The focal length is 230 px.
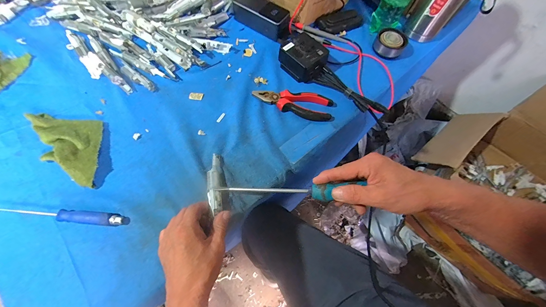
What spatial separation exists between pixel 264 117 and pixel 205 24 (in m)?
0.272

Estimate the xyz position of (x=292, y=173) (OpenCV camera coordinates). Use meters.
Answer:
(0.034, 0.035, 0.408)

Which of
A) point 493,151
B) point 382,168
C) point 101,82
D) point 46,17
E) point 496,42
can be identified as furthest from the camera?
point 493,151

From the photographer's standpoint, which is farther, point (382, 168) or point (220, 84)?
point (220, 84)

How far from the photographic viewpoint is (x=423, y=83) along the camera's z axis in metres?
0.859

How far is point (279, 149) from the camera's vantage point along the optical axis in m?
0.419

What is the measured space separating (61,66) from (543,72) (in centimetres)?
123.0

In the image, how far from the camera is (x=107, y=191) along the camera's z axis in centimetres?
37.0

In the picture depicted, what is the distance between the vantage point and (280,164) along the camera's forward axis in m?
0.402

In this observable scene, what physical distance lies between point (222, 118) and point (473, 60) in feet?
2.728

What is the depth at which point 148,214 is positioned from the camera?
36.1 cm

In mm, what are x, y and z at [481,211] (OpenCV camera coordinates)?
(240, 67, 266)

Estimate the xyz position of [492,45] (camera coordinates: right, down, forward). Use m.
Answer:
(0.652, -0.320, 0.685)

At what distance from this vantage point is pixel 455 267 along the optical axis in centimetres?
88.8

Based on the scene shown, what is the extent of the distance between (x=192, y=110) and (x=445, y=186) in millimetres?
412

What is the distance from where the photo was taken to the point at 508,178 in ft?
2.522

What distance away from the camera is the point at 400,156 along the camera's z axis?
3.126 ft

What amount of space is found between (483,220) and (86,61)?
0.696 metres

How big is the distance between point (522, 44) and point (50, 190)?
1158 mm

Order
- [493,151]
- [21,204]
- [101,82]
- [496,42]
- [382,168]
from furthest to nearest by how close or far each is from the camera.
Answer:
1. [493,151]
2. [496,42]
3. [101,82]
4. [21,204]
5. [382,168]

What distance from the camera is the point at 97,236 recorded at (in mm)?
341

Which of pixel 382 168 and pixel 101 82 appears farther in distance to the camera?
pixel 101 82

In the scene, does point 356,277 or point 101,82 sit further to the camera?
point 101,82
